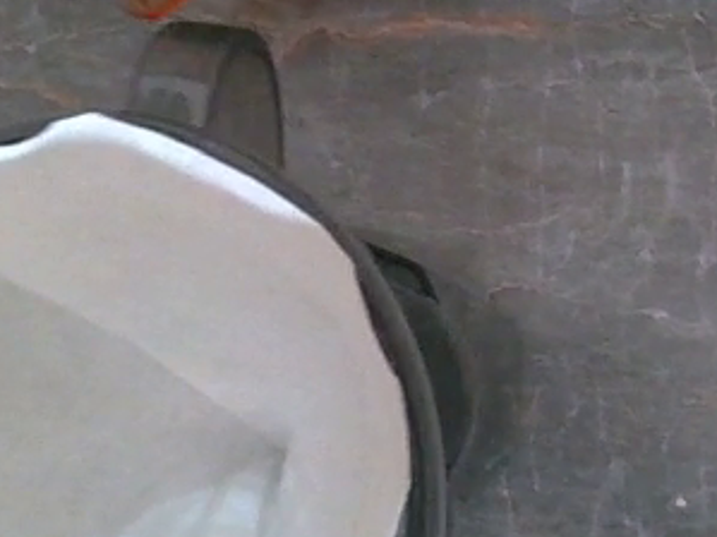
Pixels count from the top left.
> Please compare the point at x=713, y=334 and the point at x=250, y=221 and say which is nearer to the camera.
the point at x=250, y=221
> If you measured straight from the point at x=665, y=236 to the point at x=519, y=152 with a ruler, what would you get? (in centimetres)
approx. 5.2 centimetres
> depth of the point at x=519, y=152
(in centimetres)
approx. 29.3 centimetres
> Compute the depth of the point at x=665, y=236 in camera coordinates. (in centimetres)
approx. 27.9 centimetres
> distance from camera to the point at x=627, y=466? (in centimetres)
approx. 27.7 centimetres
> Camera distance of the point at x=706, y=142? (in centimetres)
approx. 27.8 centimetres
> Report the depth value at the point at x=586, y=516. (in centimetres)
approx. 27.9 centimetres
